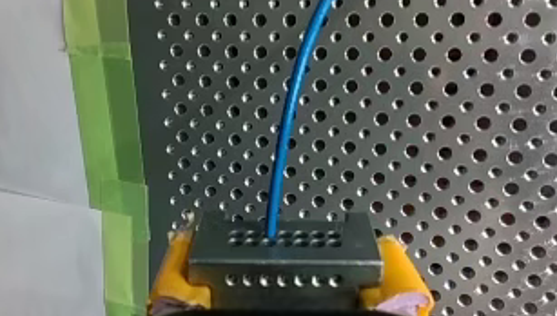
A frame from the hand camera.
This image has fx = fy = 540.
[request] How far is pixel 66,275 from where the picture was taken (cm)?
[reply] Approx. 46.3cm.
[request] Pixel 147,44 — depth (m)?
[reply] Approx. 0.379m.
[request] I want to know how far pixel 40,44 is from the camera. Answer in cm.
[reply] Approx. 40.3cm.
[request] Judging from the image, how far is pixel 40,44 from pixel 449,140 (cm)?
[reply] Approx. 29.5cm.
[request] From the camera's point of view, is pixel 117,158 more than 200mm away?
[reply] Yes.
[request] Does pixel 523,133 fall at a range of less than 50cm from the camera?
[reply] Yes.
